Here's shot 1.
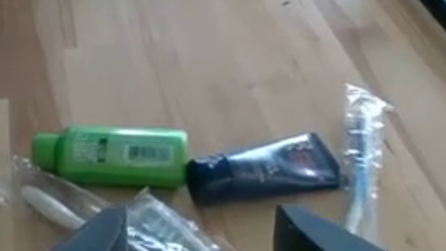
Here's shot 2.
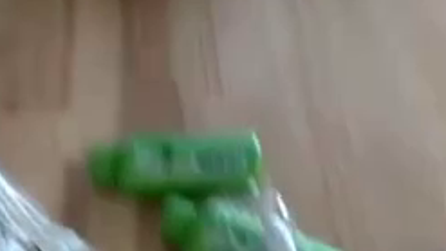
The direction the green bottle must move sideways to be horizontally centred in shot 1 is right.
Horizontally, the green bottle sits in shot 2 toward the left.
